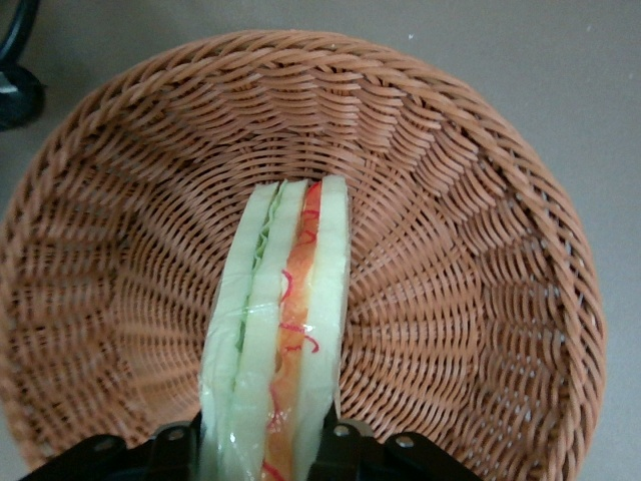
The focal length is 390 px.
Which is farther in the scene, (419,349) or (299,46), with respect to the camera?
(419,349)

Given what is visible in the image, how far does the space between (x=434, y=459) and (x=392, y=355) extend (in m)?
0.12

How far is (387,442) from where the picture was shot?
0.358ft

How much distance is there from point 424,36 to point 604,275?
0.541ft

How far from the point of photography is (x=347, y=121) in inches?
7.54

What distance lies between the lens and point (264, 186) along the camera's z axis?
187 millimetres

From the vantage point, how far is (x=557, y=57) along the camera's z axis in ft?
0.67

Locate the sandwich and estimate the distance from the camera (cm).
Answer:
(285, 331), 13.4 cm

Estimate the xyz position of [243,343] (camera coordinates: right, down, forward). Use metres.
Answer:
(-0.027, 0.033, 0.132)

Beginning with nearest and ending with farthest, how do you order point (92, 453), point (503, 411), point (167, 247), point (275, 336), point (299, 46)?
point (92, 453) → point (275, 336) → point (299, 46) → point (503, 411) → point (167, 247)

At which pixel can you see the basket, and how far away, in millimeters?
(480, 301), 208 millimeters

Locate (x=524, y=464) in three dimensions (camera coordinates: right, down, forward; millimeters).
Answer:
(95, 104, 183)

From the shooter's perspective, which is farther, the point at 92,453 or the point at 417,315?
the point at 417,315

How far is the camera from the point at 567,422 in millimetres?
169

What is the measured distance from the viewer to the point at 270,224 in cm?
16.3

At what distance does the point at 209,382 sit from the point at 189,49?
13.7cm

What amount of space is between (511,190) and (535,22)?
107 mm

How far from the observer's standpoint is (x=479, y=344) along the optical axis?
0.691 feet

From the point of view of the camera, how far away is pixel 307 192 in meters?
0.17
